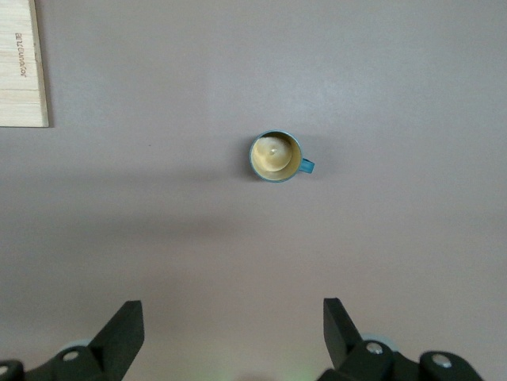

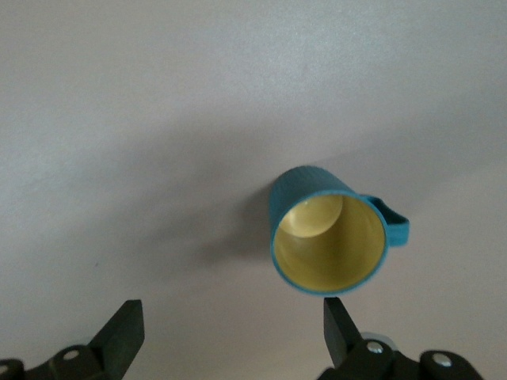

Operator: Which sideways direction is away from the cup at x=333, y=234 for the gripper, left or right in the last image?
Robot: left
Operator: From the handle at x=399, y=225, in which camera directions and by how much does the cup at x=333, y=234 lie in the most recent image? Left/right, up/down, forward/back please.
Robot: 0.045 m left / 0.013 m down / 0.043 m forward
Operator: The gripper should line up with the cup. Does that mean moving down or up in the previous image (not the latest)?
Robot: up
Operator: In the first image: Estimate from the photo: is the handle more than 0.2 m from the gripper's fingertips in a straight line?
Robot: yes
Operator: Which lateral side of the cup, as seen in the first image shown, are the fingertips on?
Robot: left
